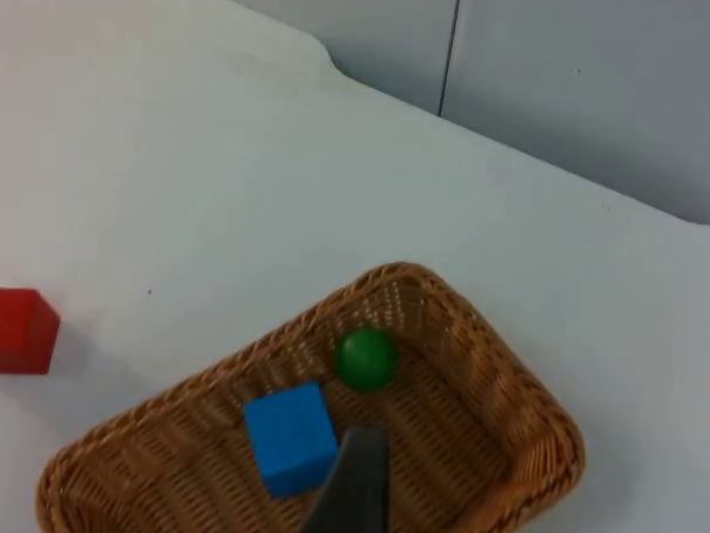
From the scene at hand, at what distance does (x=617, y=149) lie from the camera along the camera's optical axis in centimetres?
61.5

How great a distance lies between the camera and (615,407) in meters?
0.507

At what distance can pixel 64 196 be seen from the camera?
1.928 ft

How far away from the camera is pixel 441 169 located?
614 mm

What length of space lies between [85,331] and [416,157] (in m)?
0.305

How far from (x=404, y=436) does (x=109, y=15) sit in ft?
1.622

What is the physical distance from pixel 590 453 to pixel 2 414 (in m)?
0.407

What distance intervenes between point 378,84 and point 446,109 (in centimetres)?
7.6

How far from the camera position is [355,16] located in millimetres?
660

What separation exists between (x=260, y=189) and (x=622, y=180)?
1.055ft

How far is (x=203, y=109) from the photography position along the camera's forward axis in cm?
64.0

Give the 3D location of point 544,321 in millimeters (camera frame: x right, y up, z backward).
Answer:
(144, -42, -541)

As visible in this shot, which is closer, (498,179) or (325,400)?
(325,400)

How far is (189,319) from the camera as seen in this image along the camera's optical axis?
0.535 metres

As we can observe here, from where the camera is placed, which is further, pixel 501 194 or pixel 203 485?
pixel 501 194

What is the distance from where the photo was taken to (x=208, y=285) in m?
0.550

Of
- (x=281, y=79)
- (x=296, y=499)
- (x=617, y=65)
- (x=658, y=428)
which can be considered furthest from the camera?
(x=281, y=79)

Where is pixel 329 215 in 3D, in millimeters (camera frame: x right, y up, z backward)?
(-21, 42, -587)

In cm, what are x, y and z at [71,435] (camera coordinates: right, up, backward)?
(-19.4, -11.7, -48.8)

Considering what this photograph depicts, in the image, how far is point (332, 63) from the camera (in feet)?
2.216

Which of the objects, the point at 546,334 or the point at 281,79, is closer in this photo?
the point at 546,334

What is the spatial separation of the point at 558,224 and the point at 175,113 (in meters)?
0.346

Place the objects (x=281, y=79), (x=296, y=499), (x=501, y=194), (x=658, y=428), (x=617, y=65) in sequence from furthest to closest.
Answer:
(x=281, y=79)
(x=501, y=194)
(x=617, y=65)
(x=658, y=428)
(x=296, y=499)
